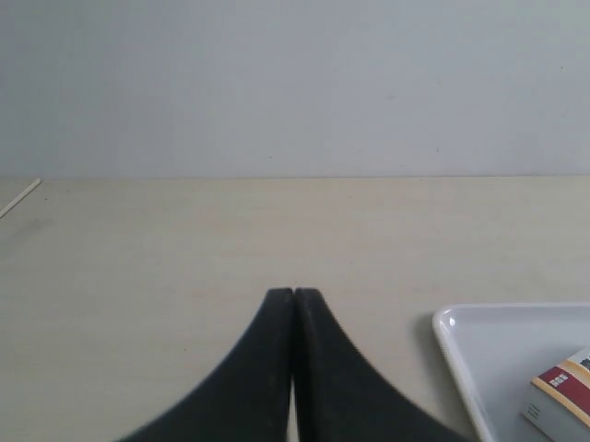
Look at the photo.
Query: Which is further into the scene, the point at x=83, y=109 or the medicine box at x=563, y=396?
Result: The point at x=83, y=109
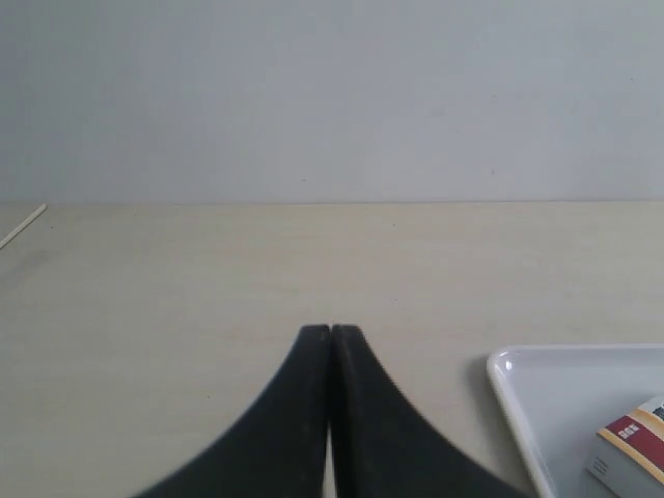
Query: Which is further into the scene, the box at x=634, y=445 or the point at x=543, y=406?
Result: The point at x=543, y=406
